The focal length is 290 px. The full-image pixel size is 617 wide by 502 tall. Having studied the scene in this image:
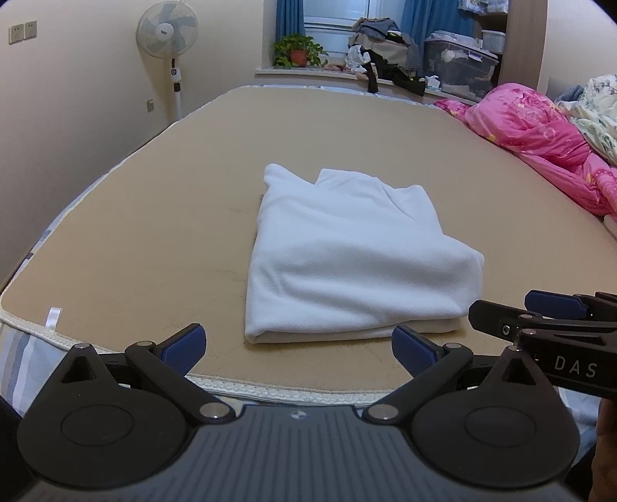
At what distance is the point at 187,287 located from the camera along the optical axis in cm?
30.3

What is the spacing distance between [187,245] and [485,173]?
2.463ft

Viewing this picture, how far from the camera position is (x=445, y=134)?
901 millimetres

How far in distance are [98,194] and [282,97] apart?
911 millimetres

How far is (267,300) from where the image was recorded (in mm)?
261

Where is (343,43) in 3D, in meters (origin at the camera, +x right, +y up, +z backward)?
(0.382, 1.889, -2.005)

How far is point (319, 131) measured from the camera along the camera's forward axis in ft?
2.426

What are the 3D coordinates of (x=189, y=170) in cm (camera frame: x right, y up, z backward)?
(-22.3, 17.5, -52.9)

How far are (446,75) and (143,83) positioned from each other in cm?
222.1

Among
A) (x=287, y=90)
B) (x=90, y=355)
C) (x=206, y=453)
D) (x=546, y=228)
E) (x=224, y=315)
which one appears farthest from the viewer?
(x=287, y=90)

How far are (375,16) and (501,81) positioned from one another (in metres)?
1.259

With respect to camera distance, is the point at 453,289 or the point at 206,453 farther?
the point at 453,289

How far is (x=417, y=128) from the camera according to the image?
89.4 cm

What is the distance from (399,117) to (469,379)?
1.125m

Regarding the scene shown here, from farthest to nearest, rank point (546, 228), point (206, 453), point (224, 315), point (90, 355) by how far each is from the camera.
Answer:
point (546, 228) → point (224, 315) → point (90, 355) → point (206, 453)

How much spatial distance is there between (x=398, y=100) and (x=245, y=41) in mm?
1179

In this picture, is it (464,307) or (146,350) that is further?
(464,307)

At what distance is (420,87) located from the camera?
170.2 centimetres

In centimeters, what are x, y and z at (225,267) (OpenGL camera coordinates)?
(-8.8, -1.2, -32.9)

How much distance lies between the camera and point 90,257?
0.327m

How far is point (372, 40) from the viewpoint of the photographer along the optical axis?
5.593 ft

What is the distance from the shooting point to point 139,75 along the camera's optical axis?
4.715ft

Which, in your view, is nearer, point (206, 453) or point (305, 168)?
point (206, 453)
